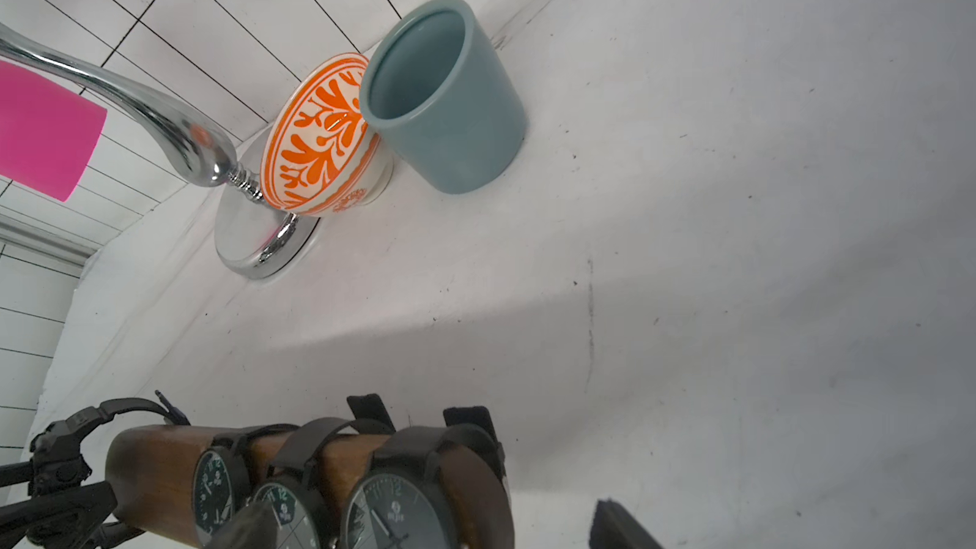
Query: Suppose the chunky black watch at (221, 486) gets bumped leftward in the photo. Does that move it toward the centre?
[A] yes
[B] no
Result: B
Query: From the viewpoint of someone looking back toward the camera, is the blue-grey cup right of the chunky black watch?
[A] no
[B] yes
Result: A
